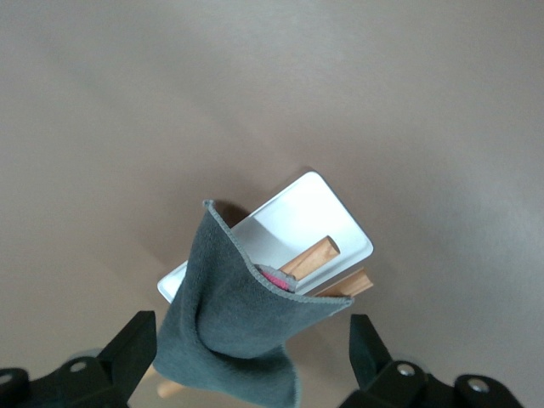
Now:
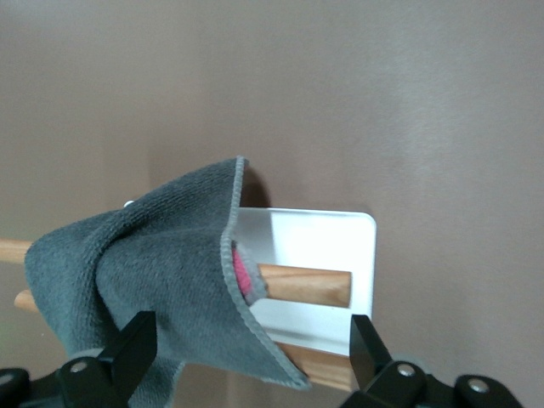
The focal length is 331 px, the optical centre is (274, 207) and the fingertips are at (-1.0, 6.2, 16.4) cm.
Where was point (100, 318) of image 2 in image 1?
[225, 360]
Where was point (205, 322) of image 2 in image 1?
[280, 317]
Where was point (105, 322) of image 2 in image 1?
[229, 360]
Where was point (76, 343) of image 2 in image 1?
[227, 384]
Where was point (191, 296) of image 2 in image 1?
[263, 312]
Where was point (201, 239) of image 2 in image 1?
[240, 281]
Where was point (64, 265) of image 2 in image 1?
[183, 354]
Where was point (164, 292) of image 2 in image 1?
[248, 322]
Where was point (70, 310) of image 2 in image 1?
[208, 370]
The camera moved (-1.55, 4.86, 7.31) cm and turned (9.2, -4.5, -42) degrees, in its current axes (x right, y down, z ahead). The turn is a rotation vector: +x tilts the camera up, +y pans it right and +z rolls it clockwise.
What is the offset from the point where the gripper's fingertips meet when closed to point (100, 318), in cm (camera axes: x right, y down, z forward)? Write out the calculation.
Match in image 1: (225, 360)
Lens distortion: small
Without the rotation = (225, 360) rotated by (-9.2, 4.5, 42) degrees = (133, 351)
Disparity in x = 133 - 100 = 33 px
Pixels from centre = 133 - 274 = -141 px
Depth = (focal length * move right - pixels from centre * move ahead) / disparity = (331 * (-1.55) - (-141) * 7.31) / 33 = (-513.05 - (-1030.71)) / 33 = 517.66 / 33 = 15.7 cm
Right of the camera ≈ -8.4 cm
Down from the camera ≈ 5.3 cm
Offset = (right, down, depth) - fingertips = (-8.4, 5.3, 15.7) - (-1.0, 6.2, 16.4) = (-7.4, -0.9, -0.7) cm
Would the fingertips close on that exact spot? no
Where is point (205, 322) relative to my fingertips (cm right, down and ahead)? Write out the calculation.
Match in image 1: (280, 317)
Lens distortion: small
Without the rotation = (280, 317) rotated by (-9.2, 4.5, 42) degrees = (206, 357)
Disparity in y = 357 - 322 = 35 px
Pixels from centre = 357 - 207 = 150 px
Depth = (focal length * move down - pixels from centre * move ahead) / disparity = (331 * 4.86 - 150 * 7.31) / 35 = (1608.66 - 1096.5) / 35 = 512.16 / 35 = 14.6 cm
Right of the camera = (x - centre x) * depth / focal length = (205 - 274) * 14.6 / 331 = -3.0 cm
Down from the camera = (y - centre y) * depth / focal length = (322 - 207) * 14.6 / 331 = 5.1 cm
Offset = (right, down, depth) - fingertips = (-3.0, 5.1, 14.6) - (-1.0, 6.2, 16.4) = (-2.0, -1.1, -1.8) cm
Would the fingertips close on that exact spot? maybe
